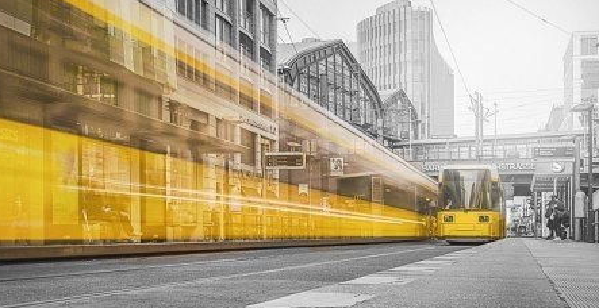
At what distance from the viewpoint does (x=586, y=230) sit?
49722 millimetres

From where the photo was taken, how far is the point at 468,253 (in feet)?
54.4

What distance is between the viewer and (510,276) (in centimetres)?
839

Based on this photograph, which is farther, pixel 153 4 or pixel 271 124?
pixel 271 124

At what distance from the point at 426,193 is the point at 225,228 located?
16.8 metres

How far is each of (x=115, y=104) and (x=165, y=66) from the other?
4.83 feet

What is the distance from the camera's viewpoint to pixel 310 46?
227ft

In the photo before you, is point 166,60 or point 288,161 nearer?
point 166,60

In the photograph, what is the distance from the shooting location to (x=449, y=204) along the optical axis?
105ft

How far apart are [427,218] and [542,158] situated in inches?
1051

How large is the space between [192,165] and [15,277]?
8.18 meters

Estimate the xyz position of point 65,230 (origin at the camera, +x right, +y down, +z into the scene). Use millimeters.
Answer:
(-3612, 1175, 12943)

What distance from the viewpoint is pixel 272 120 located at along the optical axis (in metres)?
20.2

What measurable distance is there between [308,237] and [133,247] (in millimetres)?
8373

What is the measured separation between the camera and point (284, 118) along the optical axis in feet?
67.7

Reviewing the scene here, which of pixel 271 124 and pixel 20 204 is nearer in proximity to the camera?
pixel 20 204

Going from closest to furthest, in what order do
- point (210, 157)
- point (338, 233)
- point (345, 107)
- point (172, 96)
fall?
1. point (172, 96)
2. point (210, 157)
3. point (338, 233)
4. point (345, 107)

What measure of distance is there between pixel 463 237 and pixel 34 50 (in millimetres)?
23148

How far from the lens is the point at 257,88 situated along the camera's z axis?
60.2 ft

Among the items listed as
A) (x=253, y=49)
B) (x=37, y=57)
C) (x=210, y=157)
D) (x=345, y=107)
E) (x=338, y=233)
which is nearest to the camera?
(x=37, y=57)

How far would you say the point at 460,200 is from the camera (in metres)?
31.9

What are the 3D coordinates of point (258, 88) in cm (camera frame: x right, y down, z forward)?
(-90, -146, 1846)

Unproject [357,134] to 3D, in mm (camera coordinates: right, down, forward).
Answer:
(1730, -587, 24684)
